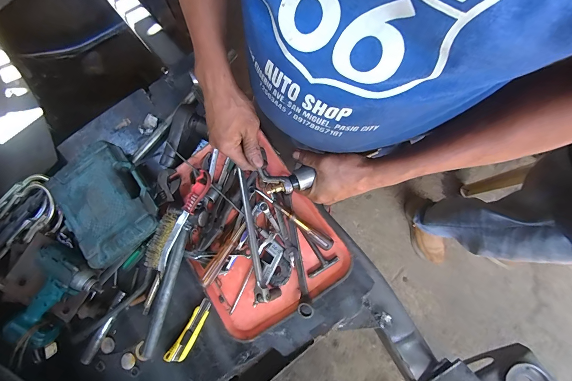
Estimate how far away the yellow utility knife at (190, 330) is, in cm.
59.9
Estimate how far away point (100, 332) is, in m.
0.62
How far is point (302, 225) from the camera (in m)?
0.55
